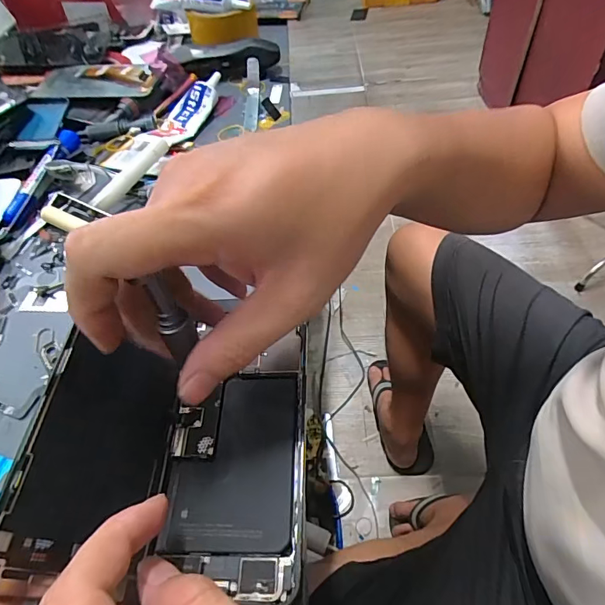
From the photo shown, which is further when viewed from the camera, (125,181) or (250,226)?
(125,181)

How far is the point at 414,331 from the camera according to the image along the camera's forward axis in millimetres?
669

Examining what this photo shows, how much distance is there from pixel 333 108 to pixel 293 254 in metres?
2.098

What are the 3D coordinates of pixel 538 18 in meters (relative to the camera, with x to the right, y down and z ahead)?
(0.695, -0.838, 1.254)

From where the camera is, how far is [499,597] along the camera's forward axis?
394mm

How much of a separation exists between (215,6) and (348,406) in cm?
82.6

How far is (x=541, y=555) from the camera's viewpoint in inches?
13.45

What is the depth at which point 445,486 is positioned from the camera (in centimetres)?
89.5

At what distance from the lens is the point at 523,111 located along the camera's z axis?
31.8 cm

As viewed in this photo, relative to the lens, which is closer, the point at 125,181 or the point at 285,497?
the point at 285,497

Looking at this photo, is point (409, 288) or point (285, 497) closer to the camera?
point (285, 497)

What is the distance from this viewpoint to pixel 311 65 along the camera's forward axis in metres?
2.154

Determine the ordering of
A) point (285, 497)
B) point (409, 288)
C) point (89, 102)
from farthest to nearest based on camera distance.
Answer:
point (409, 288), point (89, 102), point (285, 497)

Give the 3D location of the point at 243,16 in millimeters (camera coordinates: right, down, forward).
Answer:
(-79, -383, 570)

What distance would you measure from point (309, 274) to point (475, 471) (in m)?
0.898

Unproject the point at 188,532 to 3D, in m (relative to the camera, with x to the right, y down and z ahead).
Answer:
(-0.055, 0.111, 0.205)

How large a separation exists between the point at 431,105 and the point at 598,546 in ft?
6.202

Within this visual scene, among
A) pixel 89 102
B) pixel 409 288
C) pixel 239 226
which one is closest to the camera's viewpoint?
pixel 239 226

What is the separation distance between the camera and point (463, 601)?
40.1 cm

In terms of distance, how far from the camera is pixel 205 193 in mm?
155

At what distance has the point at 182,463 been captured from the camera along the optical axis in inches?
8.91

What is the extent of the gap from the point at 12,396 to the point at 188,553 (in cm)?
17.0

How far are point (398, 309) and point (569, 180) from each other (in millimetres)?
384
